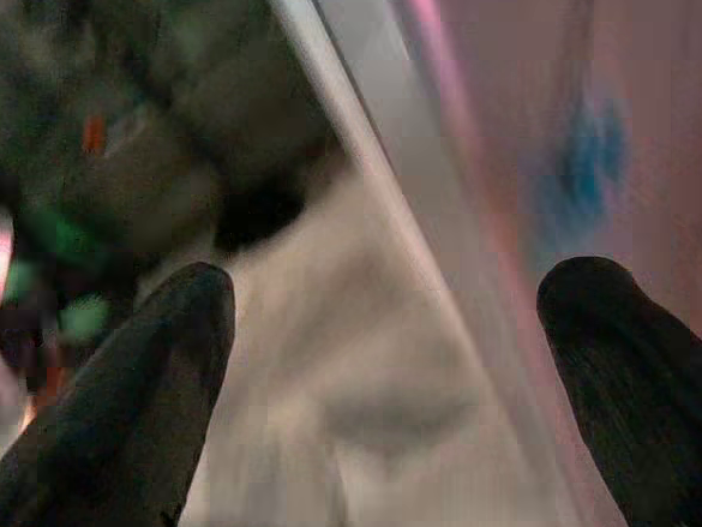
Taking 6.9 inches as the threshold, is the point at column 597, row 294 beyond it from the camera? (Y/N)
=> N
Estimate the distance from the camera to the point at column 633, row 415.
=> approx. 2.7 inches
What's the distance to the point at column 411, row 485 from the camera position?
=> approx. 33.6 inches
